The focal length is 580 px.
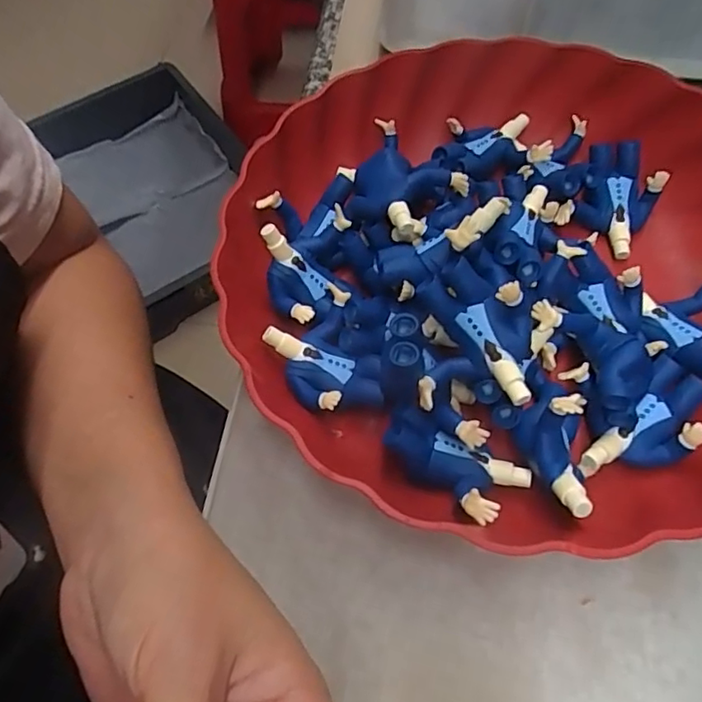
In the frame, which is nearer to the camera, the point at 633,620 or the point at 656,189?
the point at 633,620

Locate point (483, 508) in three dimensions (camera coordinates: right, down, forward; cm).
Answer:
(4.5, 5.3, 19.9)

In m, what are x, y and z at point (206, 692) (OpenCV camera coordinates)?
(-0.036, 0.084, 0.144)

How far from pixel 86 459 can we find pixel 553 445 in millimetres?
168

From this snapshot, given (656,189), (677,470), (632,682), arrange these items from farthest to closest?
(656,189), (677,470), (632,682)

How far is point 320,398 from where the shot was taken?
23.4 cm

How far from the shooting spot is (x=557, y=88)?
28.9 centimetres

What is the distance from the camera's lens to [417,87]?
0.30 metres

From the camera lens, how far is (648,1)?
30.7 cm

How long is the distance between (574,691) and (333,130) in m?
0.27

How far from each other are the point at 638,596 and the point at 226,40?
3.885 ft

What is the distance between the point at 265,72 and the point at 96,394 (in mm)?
1462

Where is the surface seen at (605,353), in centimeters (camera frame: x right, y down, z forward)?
(9.8, 0.0, 22.4)

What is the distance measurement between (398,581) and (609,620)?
0.08m

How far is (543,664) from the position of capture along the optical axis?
0.21 meters

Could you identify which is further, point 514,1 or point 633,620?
point 514,1

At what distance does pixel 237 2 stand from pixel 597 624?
1223mm

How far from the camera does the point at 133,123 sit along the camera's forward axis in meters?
1.42

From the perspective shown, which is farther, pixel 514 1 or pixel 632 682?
pixel 514 1

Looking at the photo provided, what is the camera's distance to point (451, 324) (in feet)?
0.73

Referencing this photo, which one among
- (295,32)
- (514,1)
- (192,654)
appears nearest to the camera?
(192,654)

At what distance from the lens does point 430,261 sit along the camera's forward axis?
23.7 cm

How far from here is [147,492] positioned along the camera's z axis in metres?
0.19
